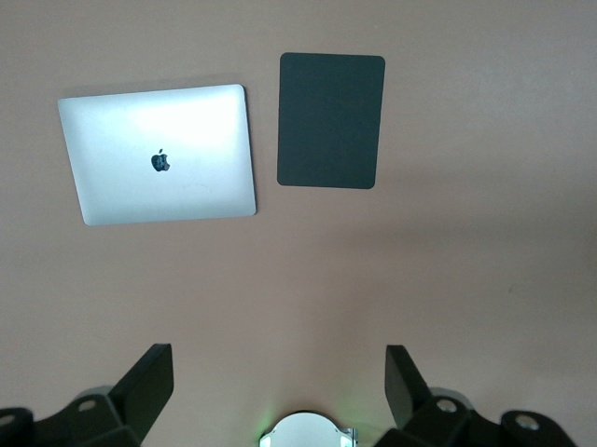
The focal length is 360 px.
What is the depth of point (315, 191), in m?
0.617
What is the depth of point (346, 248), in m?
0.642
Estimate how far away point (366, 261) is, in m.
0.647
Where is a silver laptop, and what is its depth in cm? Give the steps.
Location: (156, 155)
Edge pixels: (71, 164), (249, 149)
Size in pixels = √((249 − 71)² + (164 − 149)²) = 179 px
Actual size ≈ 30.8 cm
Depth = focal length × actual size ÷ size in pixels = 360 × 30.8 ÷ 179 = 61.9 cm
